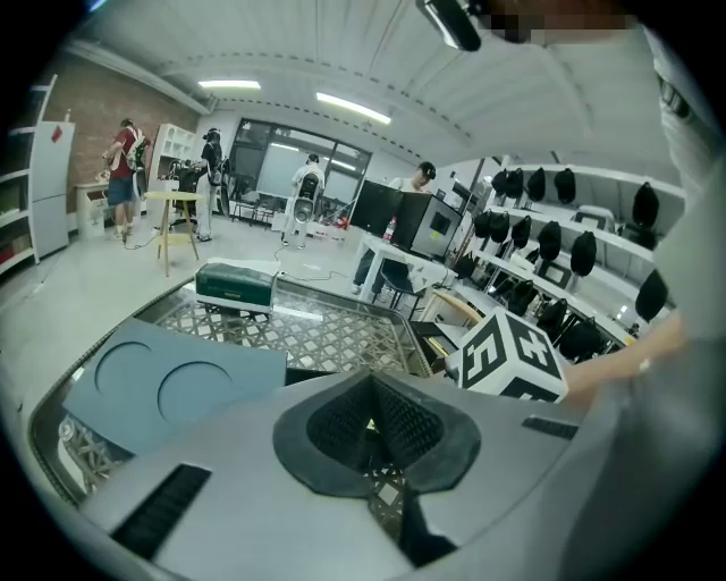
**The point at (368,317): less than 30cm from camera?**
No.

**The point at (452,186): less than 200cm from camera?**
No.

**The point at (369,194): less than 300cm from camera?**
Yes.

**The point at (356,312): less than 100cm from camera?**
Yes.

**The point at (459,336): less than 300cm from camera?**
Yes.

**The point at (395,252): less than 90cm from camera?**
No.

